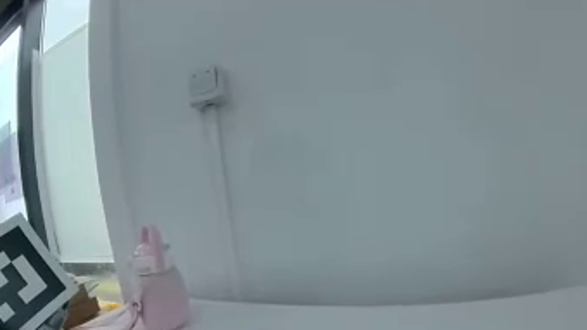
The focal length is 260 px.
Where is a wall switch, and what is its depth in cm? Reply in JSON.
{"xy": [208, 82], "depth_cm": 55.0}
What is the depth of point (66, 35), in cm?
109.0
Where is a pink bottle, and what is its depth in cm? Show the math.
Position in the image: (166, 306)
Edge pixels: (139, 282), (180, 275)
Size in pixels = √((180 − 139)² + (282 − 275)²) = 42 px
Real size ≈ 7.6 cm
Distance from the camera = focal length × real size ÷ size in pixels = 260 × 7.6 ÷ 42 = 47.0 cm
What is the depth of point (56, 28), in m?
1.116
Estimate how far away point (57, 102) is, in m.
1.135
